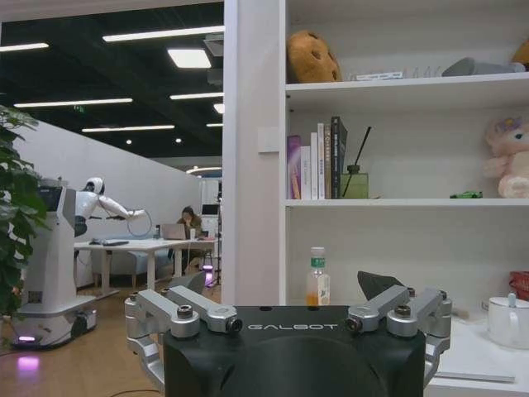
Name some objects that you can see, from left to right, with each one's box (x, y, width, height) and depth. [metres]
- white robot: [13, 178, 132, 171]; 2.449 m
- white table: [74, 239, 143, 60]; 3.336 m
- laptop: [160, 223, 26, 17]; 4.695 m
- brown plush toy: [287, 31, 54, 52]; 0.957 m
- book: [287, 136, 14, 63]; 1.012 m
- book: [301, 146, 11, 54]; 1.001 m
- plastic bottle: [306, 247, 24, 59]; 0.928 m
- book: [311, 132, 7, 68]; 0.994 m
- book: [324, 124, 8, 75]; 0.992 m
- book: [331, 117, 17, 81]; 0.988 m
- book: [355, 72, 48, 9]; 0.999 m
- green toy car: [450, 191, 33, 7]; 0.910 m
- pink plush toy: [484, 117, 45, 81]; 1.006 m
- white ceramic teapot: [488, 293, 41, 56]; 0.725 m

